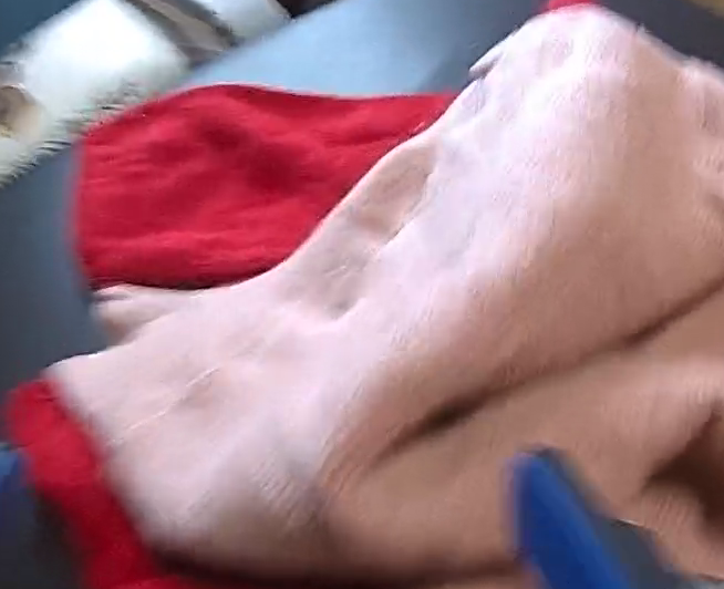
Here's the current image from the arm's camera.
Between the point at x=395, y=61 and the point at x=651, y=221, the object deeper in the scene is the point at x=395, y=61.
Comparing the point at x=474, y=545 and the point at x=457, y=53, the more distant object is the point at x=457, y=53.
distance from the point at x=43, y=564 to the point at x=474, y=545 is roughly 219 mm
The point at x=43, y=564 sits 283 mm from the camera.
From the viewpoint of this photo, the point at x=499, y=401 is 189 mm away.
The real-world distance between the point at x=457, y=53 and the point at x=601, y=7 is approximately 146 mm.
